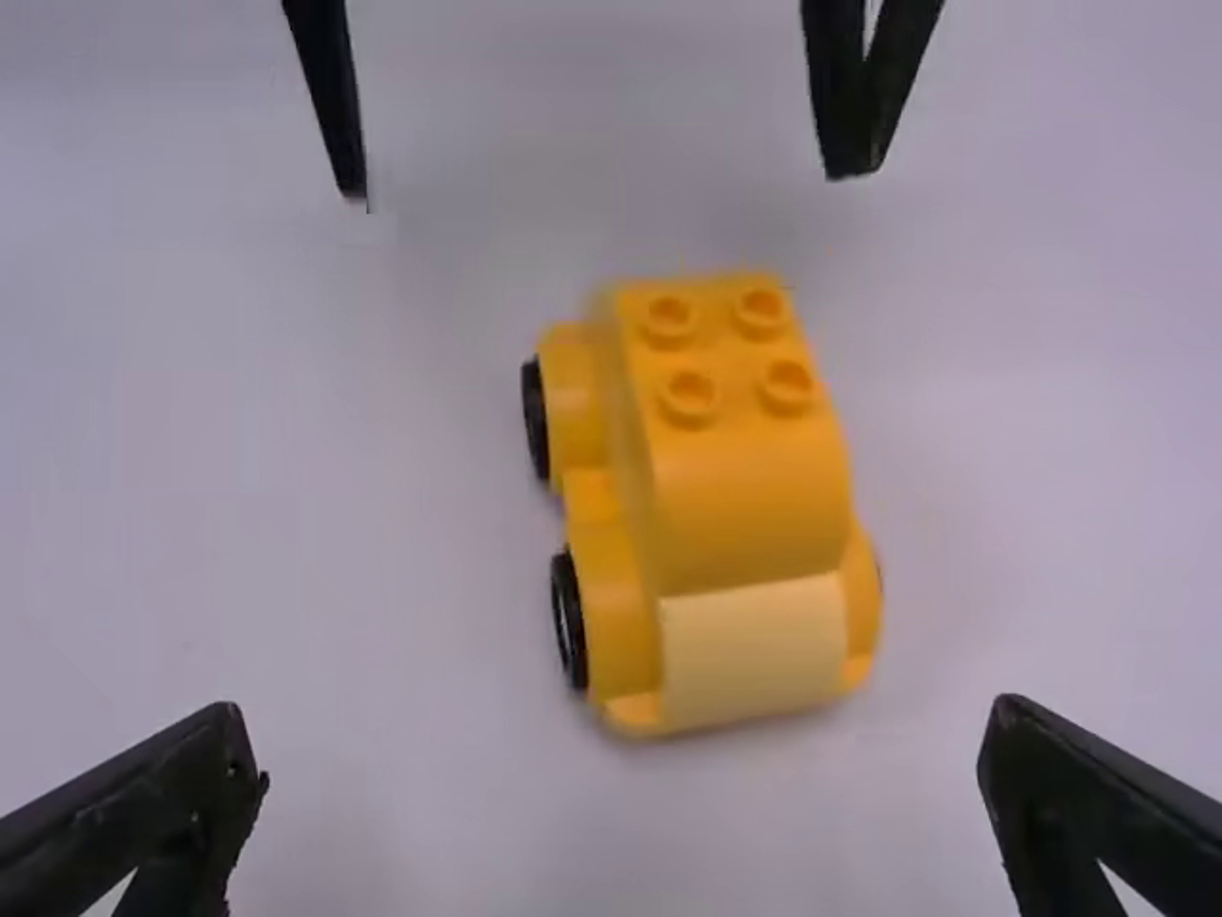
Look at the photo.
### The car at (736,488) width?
0.055 metres

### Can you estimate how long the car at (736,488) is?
0.083 metres

